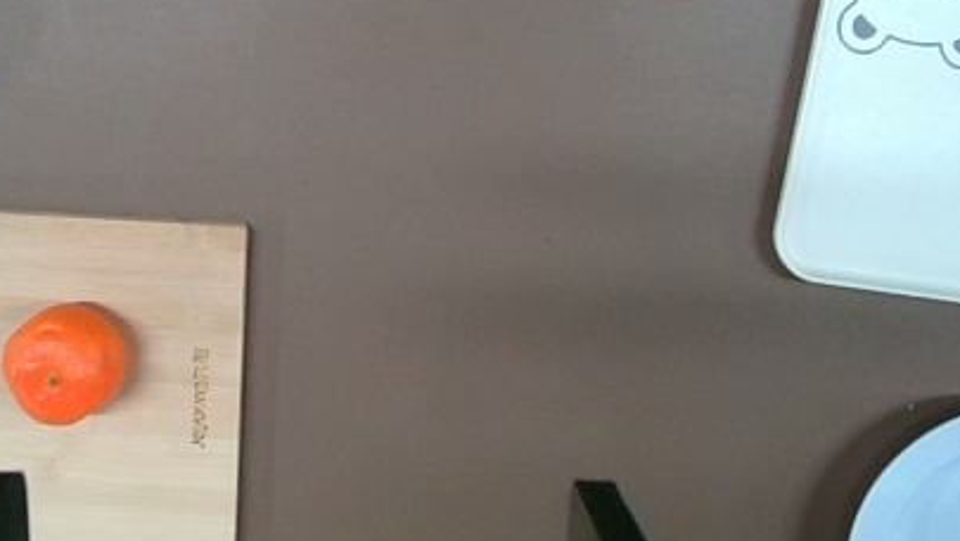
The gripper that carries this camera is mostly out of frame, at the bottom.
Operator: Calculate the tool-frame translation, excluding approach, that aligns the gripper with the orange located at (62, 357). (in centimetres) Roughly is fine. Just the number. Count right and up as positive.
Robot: [-17, -8]
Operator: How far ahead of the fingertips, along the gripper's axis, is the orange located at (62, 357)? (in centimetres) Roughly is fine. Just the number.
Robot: 39
